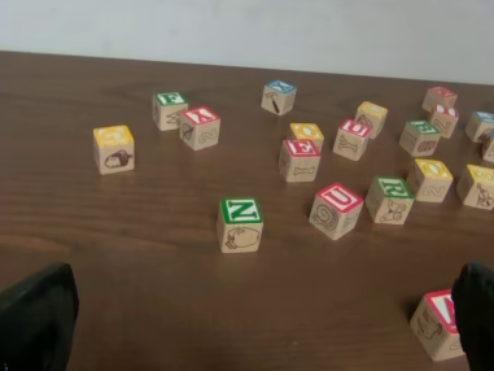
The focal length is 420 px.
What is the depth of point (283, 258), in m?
0.321
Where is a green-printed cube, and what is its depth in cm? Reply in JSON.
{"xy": [390, 197], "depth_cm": 35.7}
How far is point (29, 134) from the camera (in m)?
0.405
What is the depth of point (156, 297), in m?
0.275
